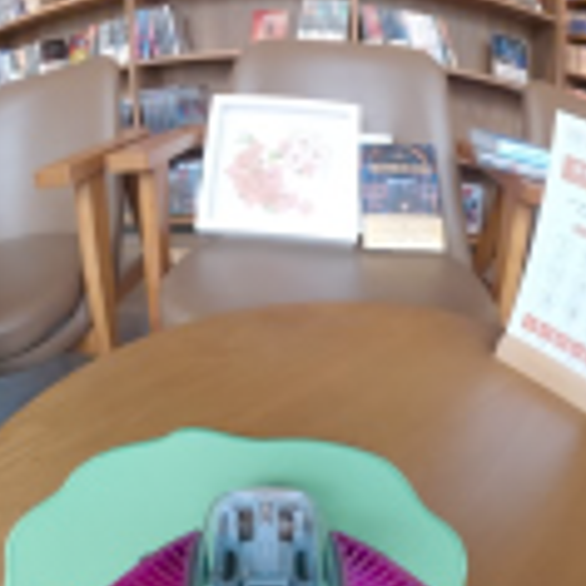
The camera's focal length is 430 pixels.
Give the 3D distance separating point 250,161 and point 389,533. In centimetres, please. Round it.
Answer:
74 centimetres.
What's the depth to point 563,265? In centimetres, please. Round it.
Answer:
30 centimetres.
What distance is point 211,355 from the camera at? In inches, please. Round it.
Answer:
14 inches.
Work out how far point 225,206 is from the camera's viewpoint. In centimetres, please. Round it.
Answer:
81 centimetres.
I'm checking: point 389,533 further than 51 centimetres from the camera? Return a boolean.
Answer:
False
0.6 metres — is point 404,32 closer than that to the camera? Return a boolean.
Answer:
False
